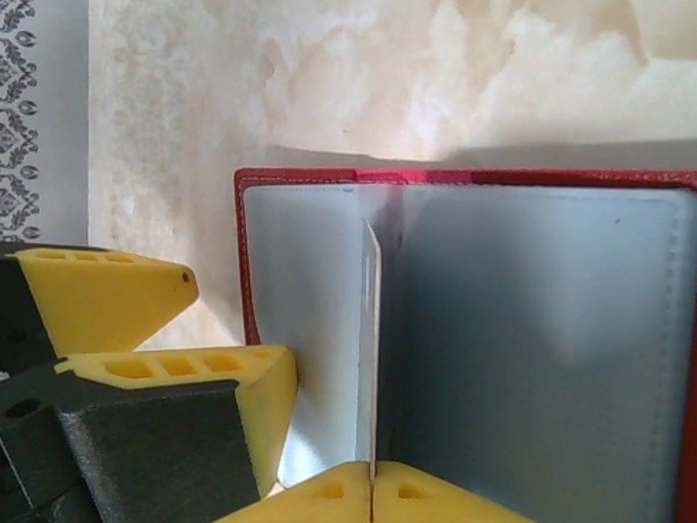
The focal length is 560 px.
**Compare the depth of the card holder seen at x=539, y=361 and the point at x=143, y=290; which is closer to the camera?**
card holder seen at x=539, y=361

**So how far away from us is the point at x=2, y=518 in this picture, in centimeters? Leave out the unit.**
11.3

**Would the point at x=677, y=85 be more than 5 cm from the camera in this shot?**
yes

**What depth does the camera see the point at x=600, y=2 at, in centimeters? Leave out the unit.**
8.8

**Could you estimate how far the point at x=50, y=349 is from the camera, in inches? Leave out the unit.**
8.1

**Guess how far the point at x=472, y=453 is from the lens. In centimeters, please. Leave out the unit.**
10.5

